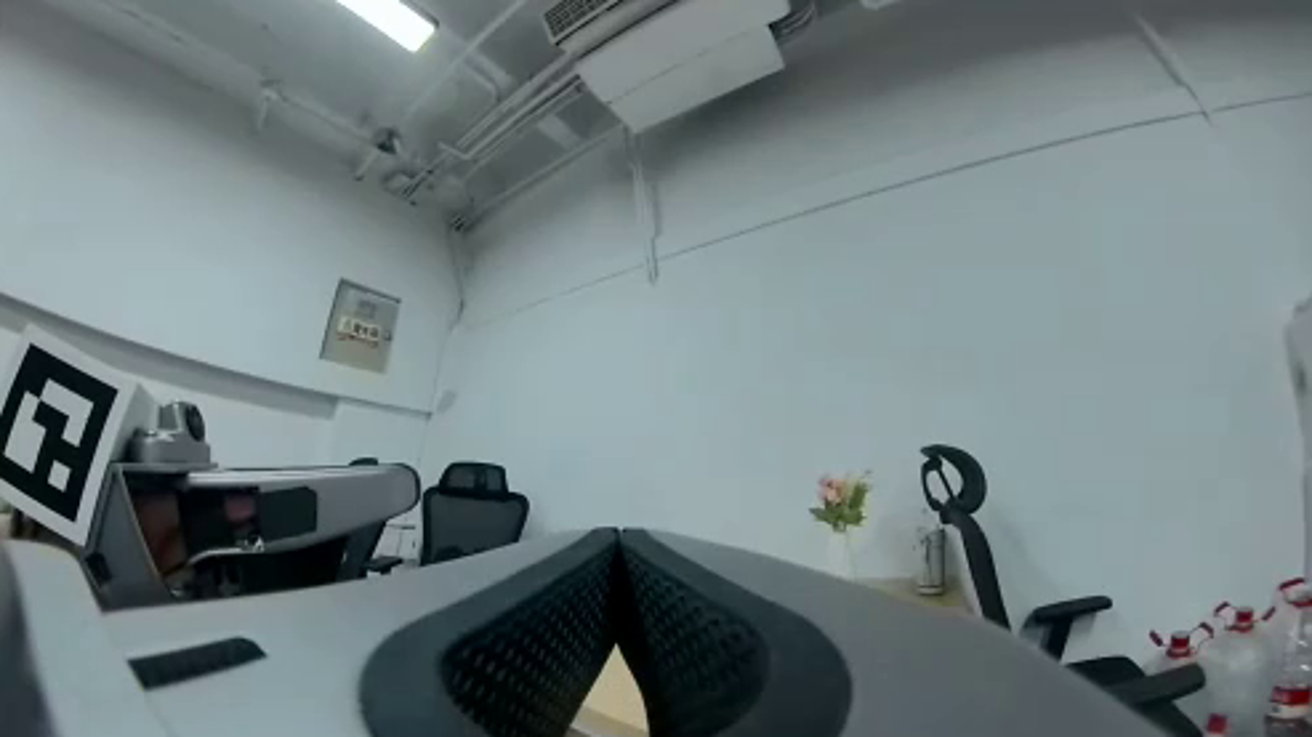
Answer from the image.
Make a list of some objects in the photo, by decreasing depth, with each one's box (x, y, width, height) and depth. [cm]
gray wall box: [319, 279, 83, 93], 239.1 cm
black office chair: [420, 463, 110, 104], 176.9 cm
flower vase: [830, 529, 27, 54], 81.5 cm

